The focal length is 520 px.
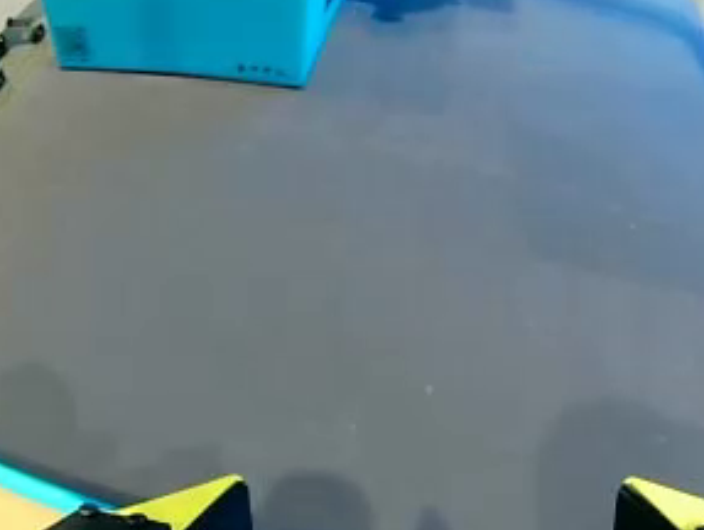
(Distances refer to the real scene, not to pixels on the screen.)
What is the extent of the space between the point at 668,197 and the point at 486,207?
0.22 m

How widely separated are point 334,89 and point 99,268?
0.933ft

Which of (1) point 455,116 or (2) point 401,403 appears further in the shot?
(1) point 455,116

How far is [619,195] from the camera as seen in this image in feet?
1.54

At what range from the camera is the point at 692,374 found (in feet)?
1.20

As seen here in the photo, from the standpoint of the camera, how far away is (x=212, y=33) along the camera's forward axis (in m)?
0.46

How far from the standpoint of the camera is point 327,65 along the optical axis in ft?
1.74

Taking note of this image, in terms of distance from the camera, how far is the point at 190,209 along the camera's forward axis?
1.363 ft

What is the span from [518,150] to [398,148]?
0.12 metres

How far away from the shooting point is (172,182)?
0.43 m

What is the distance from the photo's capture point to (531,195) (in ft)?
1.49

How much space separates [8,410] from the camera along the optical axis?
313 mm

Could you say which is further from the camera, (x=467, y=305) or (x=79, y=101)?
(x=79, y=101)

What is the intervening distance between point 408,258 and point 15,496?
34.8cm

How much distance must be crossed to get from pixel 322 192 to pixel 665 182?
1.212 ft

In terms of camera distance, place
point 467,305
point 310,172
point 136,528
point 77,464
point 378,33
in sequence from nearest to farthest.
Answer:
point 136,528
point 77,464
point 467,305
point 310,172
point 378,33

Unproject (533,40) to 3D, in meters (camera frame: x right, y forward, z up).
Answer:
(0.227, 0.606, 0.299)

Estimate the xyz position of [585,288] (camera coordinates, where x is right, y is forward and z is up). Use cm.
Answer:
(19.5, 40.4, -1.9)

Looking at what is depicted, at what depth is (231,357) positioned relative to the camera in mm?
352

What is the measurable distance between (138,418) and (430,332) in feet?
0.71

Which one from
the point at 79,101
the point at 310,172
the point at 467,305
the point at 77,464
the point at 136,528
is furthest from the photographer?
the point at 79,101

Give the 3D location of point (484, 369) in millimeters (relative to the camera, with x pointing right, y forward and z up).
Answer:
(95, 360, -75)

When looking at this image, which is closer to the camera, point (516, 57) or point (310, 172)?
point (310, 172)
